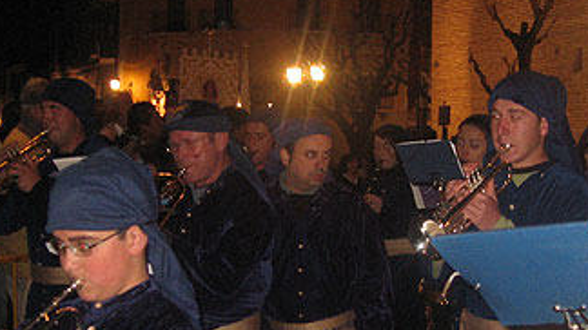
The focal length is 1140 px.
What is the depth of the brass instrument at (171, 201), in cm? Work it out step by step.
Edges: (162, 171), (163, 227)
True size ≈ 31.7 cm
Apparent size = √((163 - 162)² + (227 - 171)²) = 56 px
Distance from the camera = focal length × true size / apparent size = 1140 × 31.7 / 56 = 645.3 cm
